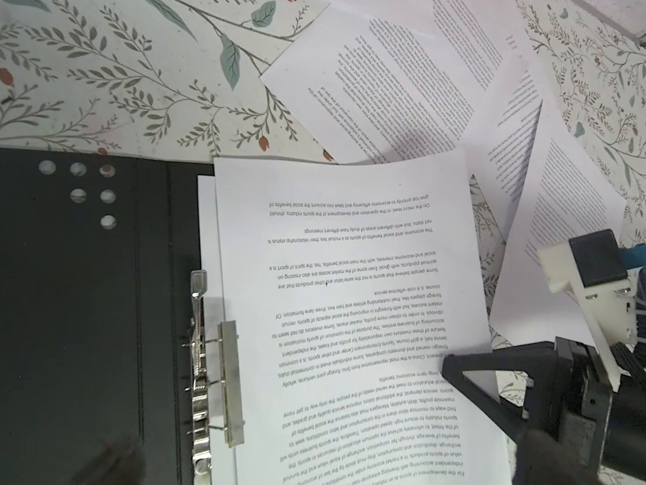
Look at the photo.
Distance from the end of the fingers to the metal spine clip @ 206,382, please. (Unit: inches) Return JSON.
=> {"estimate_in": 7.0}
